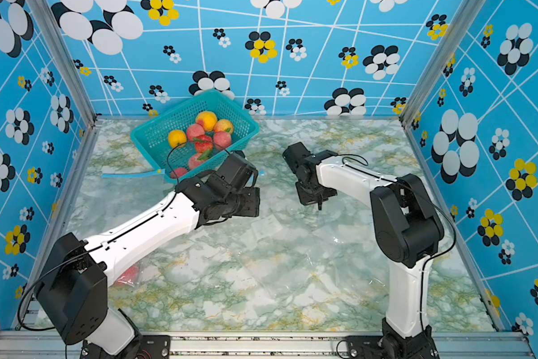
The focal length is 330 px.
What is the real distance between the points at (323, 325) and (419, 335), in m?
0.219
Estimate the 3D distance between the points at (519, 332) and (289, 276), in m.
0.548
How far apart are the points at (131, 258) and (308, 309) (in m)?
0.537
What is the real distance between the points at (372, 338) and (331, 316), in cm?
9.7
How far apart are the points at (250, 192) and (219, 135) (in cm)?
40.0
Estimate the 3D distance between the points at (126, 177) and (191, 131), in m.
0.257
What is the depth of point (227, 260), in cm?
89.8
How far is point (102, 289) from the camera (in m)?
0.424
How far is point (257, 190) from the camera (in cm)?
75.3
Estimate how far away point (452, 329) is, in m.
0.786
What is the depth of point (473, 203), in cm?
93.4
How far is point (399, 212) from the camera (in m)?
0.542
